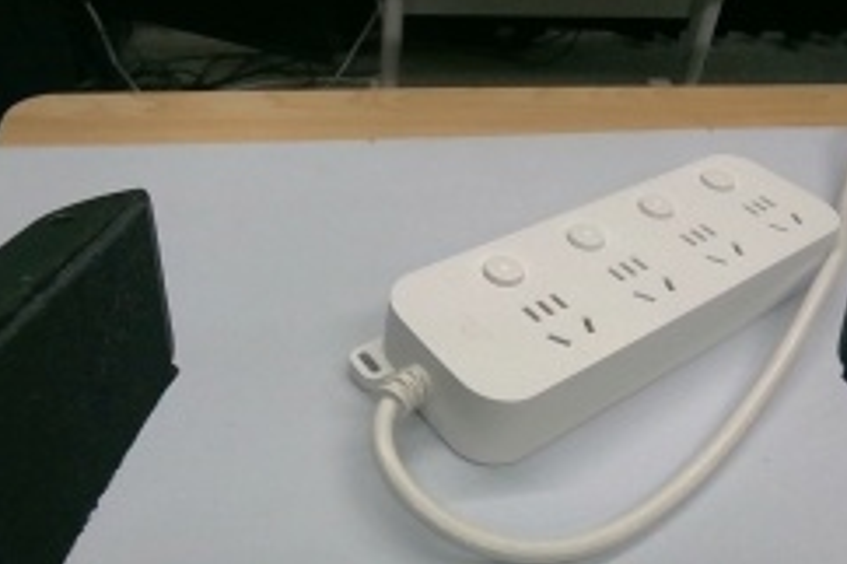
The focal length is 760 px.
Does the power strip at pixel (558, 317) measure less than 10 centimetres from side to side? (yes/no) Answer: Yes
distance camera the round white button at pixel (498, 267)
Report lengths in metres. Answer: 0.280 metres
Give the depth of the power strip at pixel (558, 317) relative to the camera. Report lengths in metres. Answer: 0.263 metres
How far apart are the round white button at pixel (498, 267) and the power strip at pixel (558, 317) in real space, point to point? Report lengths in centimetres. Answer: 3.1 centimetres
